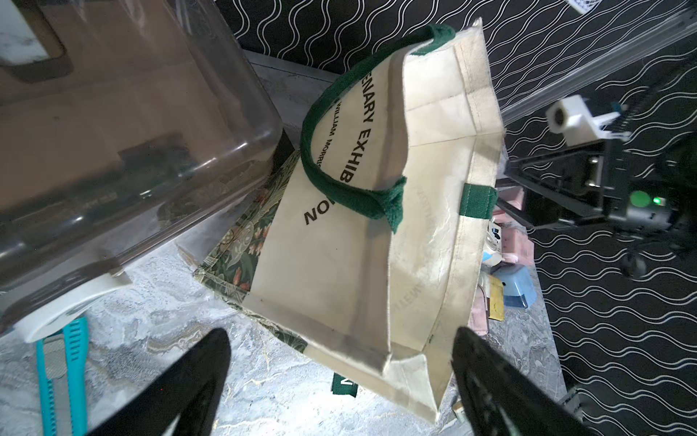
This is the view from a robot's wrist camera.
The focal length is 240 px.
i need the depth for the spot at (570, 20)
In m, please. 0.468
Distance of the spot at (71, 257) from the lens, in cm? 12.6
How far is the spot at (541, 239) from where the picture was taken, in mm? 731
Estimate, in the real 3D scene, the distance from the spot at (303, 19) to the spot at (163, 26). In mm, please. 295
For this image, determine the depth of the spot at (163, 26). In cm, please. 14.6
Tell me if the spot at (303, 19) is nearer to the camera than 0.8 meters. Yes
